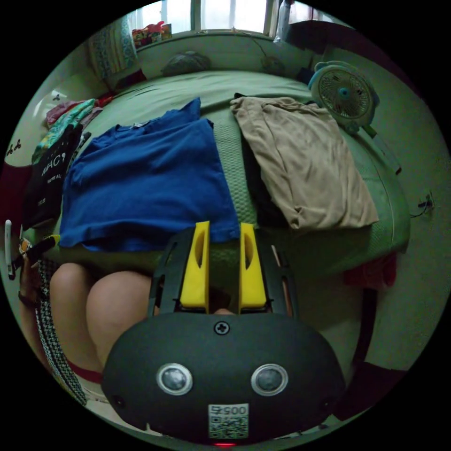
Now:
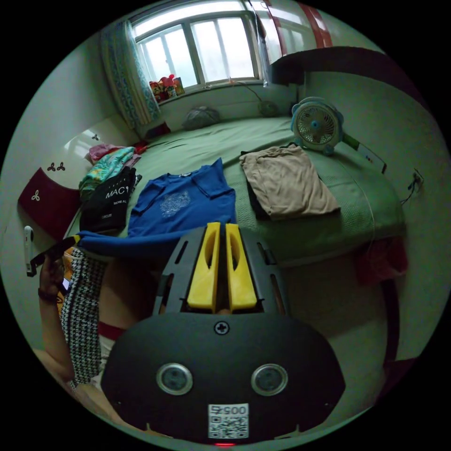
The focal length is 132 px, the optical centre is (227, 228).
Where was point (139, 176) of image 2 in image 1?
[87, 134]
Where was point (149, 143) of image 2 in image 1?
[117, 93]
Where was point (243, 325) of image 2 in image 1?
on the gripper
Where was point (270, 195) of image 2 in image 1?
[294, 177]
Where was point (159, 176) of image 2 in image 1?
[106, 130]
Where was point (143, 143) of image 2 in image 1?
[110, 94]
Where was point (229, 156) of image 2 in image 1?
[214, 99]
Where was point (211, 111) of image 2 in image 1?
[200, 57]
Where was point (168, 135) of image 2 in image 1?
[142, 83]
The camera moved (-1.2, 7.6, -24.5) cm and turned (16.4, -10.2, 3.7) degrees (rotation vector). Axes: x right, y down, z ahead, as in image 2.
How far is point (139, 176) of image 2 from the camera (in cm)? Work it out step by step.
Same point in image 1: (87, 134)
Lens distortion: too large to triangulate
Depth by eye: about 79.0 cm
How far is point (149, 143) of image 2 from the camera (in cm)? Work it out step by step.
Same point in image 1: (117, 93)
Lens distortion: too large to triangulate
Depth by eye: about 145.3 cm
